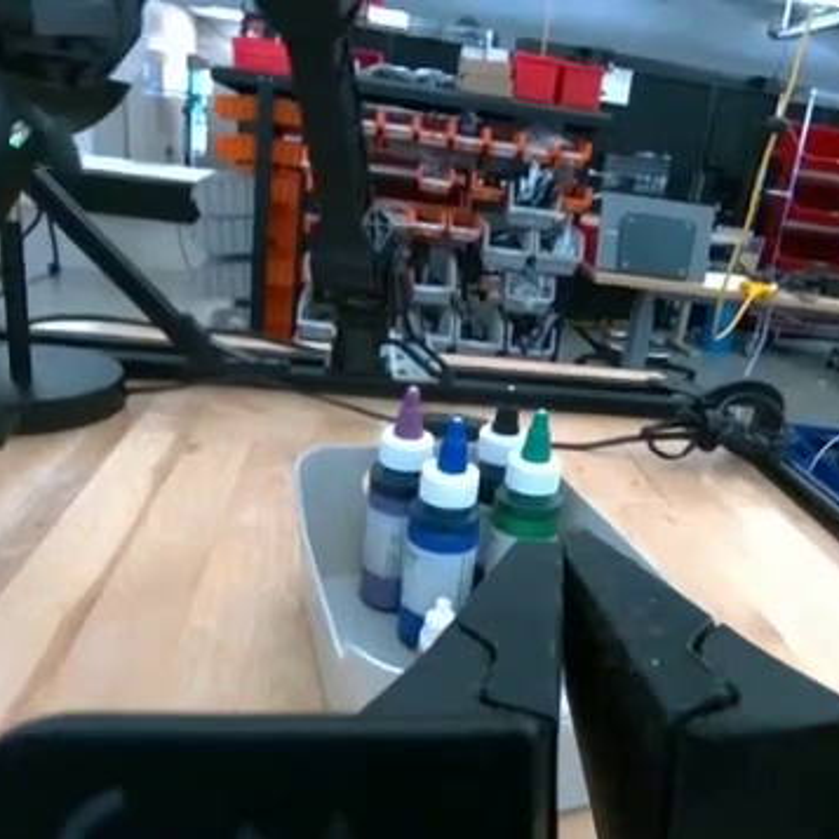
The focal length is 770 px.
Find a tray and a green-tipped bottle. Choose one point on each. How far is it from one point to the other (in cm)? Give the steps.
Tray: pixel (351, 670), depth ≈ 25.5 cm
Green-tipped bottle: pixel (529, 501), depth ≈ 37.0 cm
Offset across the image ≈ 8.1 cm
Depth offset = 37.0 - 25.5 = 11.5 cm
Total distance = √(offset across the image² + depth offset²) = √(8.1² + 11.5²) = 14.1 cm
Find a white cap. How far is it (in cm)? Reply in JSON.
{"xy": [403, 454], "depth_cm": 39.2}
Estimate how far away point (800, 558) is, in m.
0.532
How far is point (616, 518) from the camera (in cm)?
55.8
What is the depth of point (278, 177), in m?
2.403
